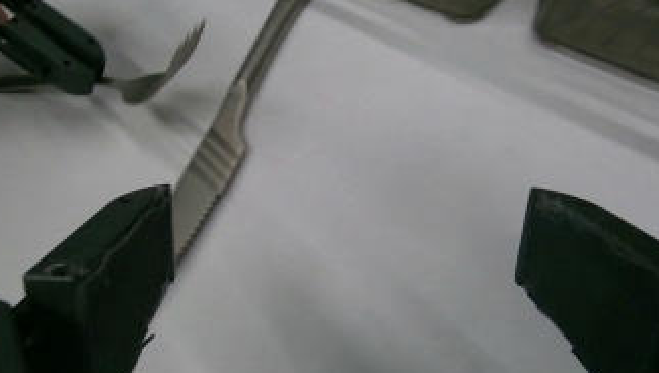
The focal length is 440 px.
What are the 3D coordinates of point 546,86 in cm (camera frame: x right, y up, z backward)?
(8.6, 4.0, -17.9)

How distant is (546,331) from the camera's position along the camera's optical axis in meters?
0.127

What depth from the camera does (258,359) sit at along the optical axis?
0.134 metres

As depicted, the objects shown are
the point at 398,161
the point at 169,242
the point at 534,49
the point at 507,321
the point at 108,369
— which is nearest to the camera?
the point at 108,369

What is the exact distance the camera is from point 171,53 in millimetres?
241

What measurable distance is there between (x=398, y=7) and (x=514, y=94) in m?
0.082

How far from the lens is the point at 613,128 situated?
6.38 inches

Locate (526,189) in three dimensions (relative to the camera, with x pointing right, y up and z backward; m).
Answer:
(0.066, -0.001, -0.154)

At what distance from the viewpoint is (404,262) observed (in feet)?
0.477

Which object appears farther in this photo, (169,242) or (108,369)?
(169,242)

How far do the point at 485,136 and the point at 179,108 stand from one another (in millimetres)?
139

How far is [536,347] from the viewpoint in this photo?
125mm

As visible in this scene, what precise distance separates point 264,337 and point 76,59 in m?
0.155

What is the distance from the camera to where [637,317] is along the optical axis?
69 mm

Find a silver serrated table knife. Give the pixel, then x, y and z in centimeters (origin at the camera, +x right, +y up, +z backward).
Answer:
(222,148), at (-4.6, 1.6, -18.4)

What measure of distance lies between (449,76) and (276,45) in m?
0.087

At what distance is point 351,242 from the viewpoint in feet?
0.502
